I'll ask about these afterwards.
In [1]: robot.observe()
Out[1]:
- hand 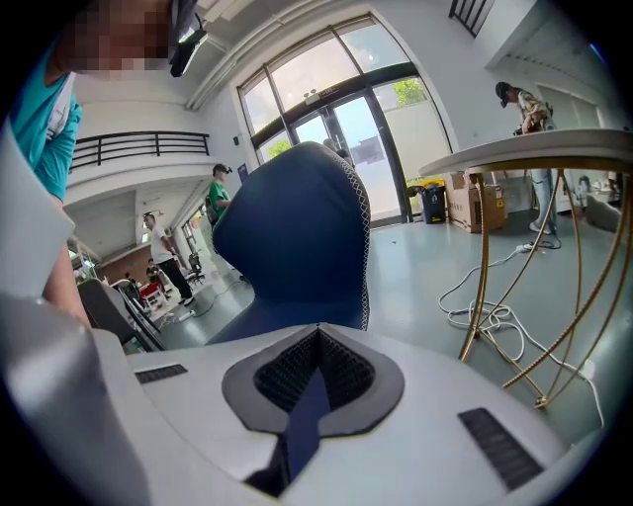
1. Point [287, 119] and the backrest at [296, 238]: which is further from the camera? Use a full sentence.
From the camera's viewpoint, the farther of point [287, 119] and the backrest at [296, 238] is point [287, 119].
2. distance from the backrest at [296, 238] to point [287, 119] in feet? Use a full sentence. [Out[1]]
The segment joining the backrest at [296, 238] and point [287, 119] has a length of 10 feet.
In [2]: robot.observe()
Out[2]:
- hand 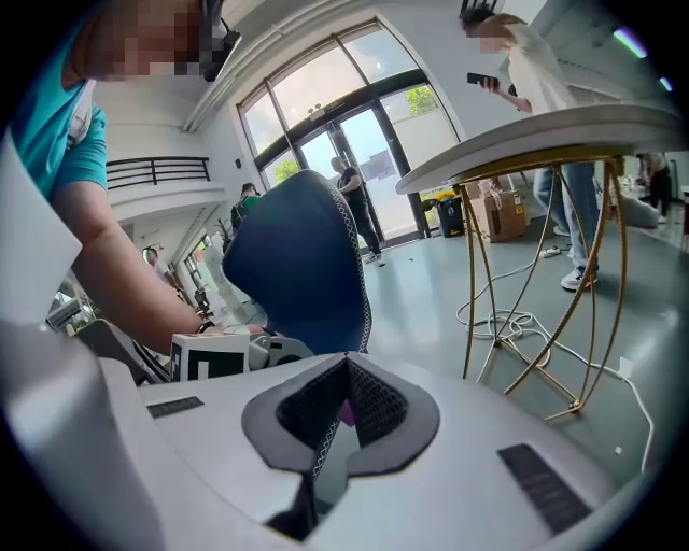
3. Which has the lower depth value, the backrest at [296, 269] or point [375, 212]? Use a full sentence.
In the depth comparison of the backrest at [296, 269] and point [375, 212], the closer one is the backrest at [296, 269].
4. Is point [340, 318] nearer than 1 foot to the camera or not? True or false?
False
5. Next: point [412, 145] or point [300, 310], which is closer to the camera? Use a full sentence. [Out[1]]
Looking at point [412, 145] and point [300, 310], the camera sits closer to point [300, 310].
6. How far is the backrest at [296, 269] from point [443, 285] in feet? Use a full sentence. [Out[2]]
The backrest at [296, 269] and point [443, 285] sit about 4 feet from each other.
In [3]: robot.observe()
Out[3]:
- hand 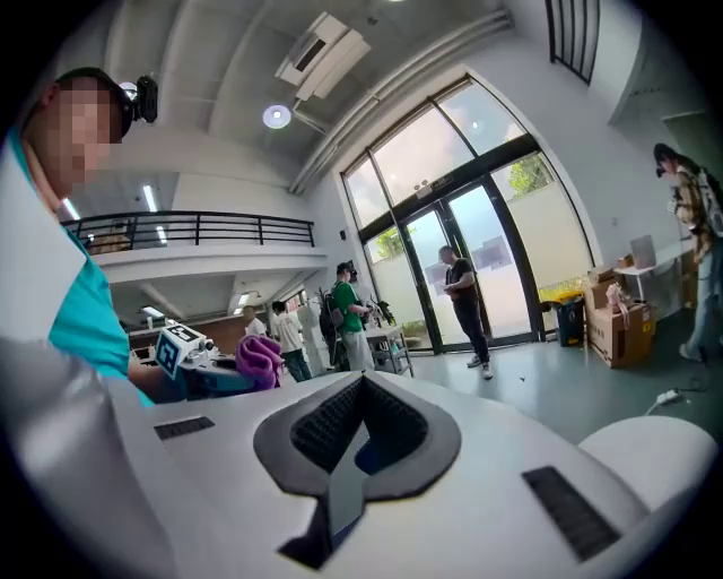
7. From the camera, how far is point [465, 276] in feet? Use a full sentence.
From the lens, point [465, 276] is about 6 feet away.
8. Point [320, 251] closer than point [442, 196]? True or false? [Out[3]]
False
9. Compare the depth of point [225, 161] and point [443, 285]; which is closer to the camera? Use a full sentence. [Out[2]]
Comparing point [225, 161] and point [443, 285], the smaller distance from the camera belongs to point [443, 285].
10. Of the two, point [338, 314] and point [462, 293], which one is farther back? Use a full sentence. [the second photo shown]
Comparing how far point [338, 314] and point [462, 293] are from the camera, the farther is point [462, 293].
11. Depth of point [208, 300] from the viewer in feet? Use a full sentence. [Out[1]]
Point [208, 300] has a depth from the camera of 6 feet.
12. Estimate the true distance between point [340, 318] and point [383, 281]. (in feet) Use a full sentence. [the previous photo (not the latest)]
The vector from point [340, 318] to point [383, 281] has a length of 4 feet.
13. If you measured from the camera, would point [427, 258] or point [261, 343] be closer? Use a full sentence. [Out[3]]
Comparing how far point [427, 258] and point [261, 343] are from the camera, the nearer is point [261, 343].
